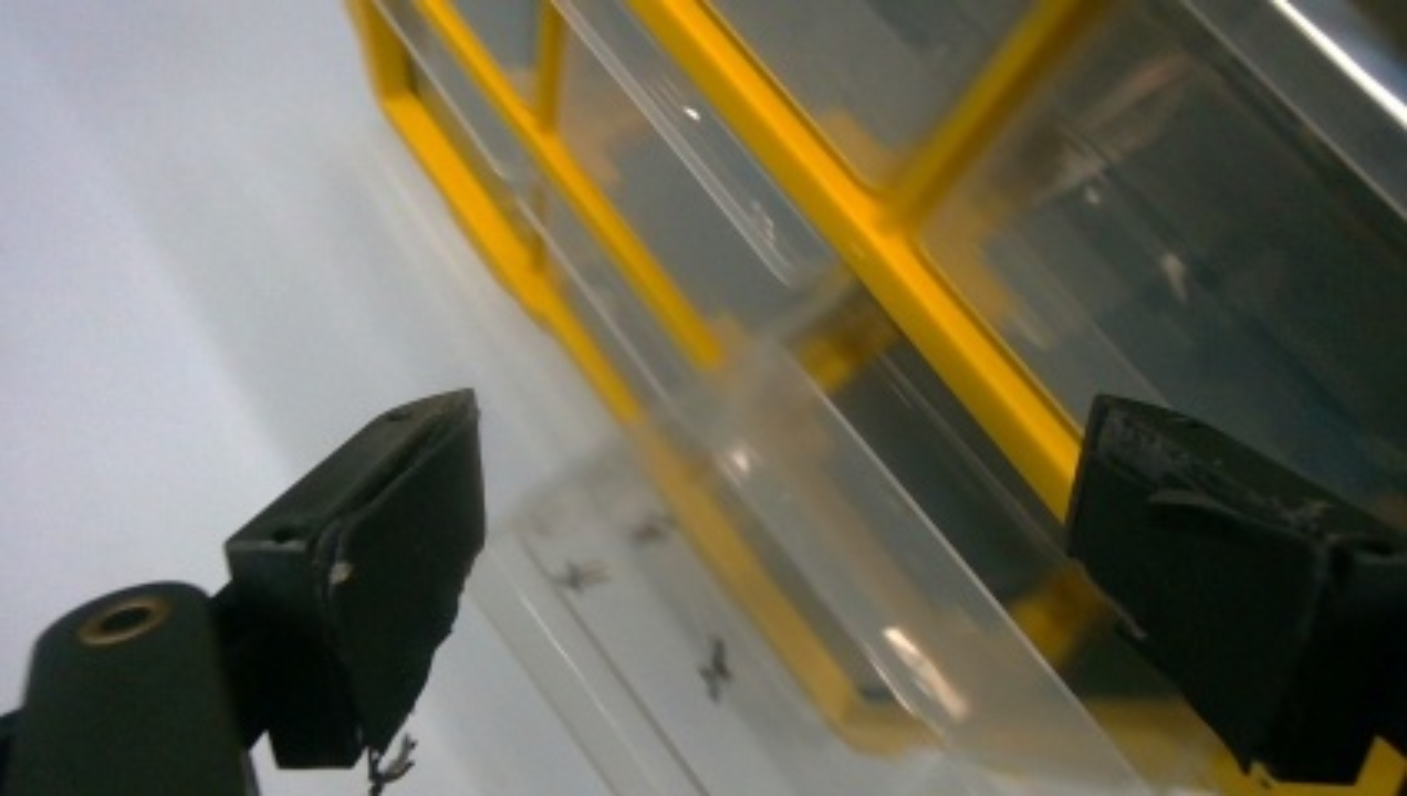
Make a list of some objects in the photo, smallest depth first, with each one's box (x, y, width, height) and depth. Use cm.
- small black part: [3, 584, 253, 212]; 6.3 cm
- small black part: [219, 391, 265, 378]; 7.5 cm
- small black part: [1069, 395, 338, 388]; 7.5 cm
- clear plastic drawer: [707, 0, 325, 186]; 13.8 cm
- clear plastic drawer: [557, 0, 279, 335]; 20.7 cm
- clear plastic drawer: [541, 189, 153, 216]; 26.5 cm
- clear plastic drawer: [378, 0, 160, 196]; 28.3 cm
- small black part: [700, 637, 33, 66]; 31.7 cm

